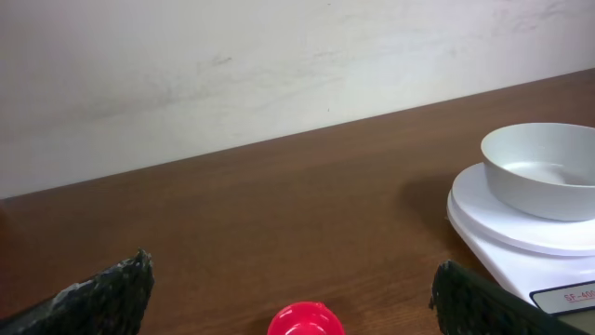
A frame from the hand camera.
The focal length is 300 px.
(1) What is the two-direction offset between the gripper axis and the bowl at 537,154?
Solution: 10.3 in right; 2.2 in down
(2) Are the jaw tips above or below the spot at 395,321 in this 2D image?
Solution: above
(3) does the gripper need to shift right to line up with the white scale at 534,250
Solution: yes
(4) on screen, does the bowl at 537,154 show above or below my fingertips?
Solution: above
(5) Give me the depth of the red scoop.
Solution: about 9.6 in
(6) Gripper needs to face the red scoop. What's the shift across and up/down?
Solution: 0.2 in right; 5.8 in down
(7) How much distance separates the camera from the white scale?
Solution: about 9.9 in
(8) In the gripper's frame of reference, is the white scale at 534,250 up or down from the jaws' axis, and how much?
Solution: 4.0 in down
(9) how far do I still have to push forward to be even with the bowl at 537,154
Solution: about 9.0 in
